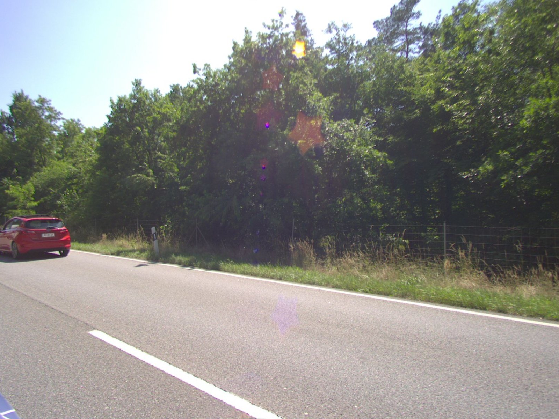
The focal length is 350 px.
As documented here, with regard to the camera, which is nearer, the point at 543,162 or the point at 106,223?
the point at 543,162

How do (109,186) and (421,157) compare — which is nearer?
(421,157)

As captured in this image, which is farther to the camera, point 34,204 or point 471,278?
point 34,204

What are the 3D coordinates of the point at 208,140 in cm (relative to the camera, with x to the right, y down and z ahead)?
(-395, -373, 1908)

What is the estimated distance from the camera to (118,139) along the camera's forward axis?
25836 millimetres

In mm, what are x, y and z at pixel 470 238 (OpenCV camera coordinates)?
(7446, 1106, 14214)

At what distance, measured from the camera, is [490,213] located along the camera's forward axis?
15.5 meters

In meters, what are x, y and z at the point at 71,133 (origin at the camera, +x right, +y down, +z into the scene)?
(-32.83, -11.68, 52.83)

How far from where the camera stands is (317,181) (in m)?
13.9

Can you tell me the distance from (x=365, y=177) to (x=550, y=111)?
5961 mm

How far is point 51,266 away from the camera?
9879mm

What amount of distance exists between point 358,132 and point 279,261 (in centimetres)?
754

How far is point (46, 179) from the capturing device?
40644 mm

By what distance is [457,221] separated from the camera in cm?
1503

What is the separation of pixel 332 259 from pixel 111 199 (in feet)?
56.2

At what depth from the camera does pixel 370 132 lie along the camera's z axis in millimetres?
13354

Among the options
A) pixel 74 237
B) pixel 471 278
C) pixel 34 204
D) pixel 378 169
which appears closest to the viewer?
pixel 471 278

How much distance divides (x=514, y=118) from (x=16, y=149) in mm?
55226

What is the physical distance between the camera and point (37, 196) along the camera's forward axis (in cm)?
4014

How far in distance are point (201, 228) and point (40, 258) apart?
715 cm

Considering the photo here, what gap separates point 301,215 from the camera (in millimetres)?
15854

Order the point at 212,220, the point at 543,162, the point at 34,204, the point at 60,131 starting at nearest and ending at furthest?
the point at 543,162, the point at 212,220, the point at 34,204, the point at 60,131

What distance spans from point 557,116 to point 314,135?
7.25 metres
